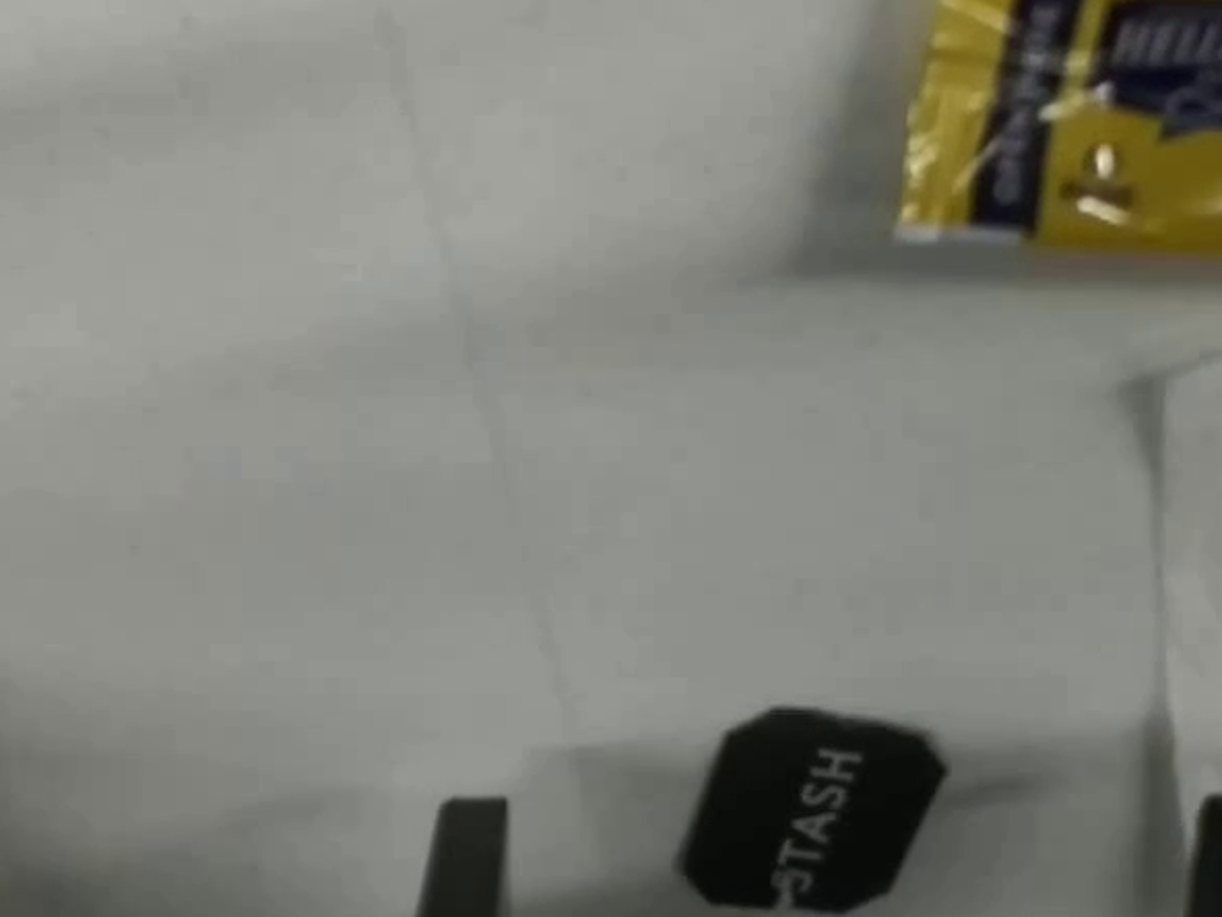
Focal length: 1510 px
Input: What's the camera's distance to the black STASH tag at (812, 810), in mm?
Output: 192 millimeters.
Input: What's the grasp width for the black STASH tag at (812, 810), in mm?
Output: About 29 millimeters.
